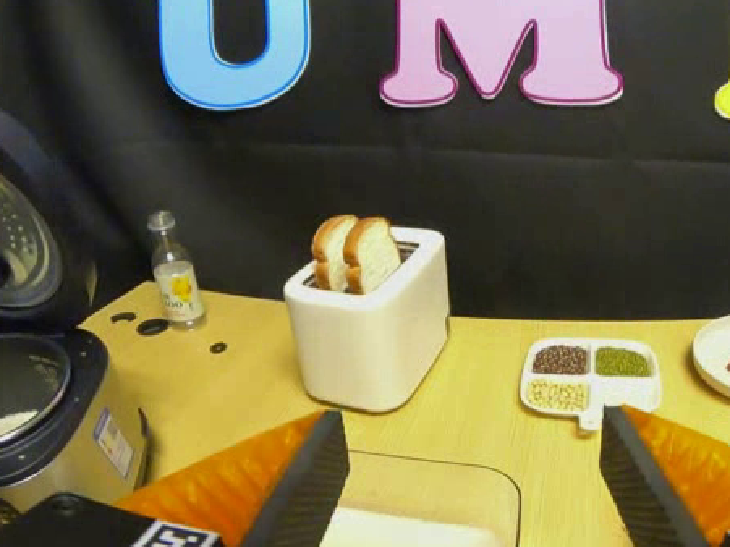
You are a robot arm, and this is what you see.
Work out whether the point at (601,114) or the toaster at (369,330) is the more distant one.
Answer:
Measured from the camera, the farther of the point at (601,114) and the toaster at (369,330) is the point at (601,114).
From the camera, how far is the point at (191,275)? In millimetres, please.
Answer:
Looking through the camera, the point at (191,275) is about 777mm away.
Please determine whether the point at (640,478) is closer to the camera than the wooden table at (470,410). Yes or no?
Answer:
Yes
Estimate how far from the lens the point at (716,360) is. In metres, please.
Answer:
From the viewpoint of this photo, the point at (716,360) is 0.549m away.
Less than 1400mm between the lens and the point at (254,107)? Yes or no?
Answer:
Yes
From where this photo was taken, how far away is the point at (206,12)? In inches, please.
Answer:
The z-distance from the camera to the point at (206,12) is 30.5in.
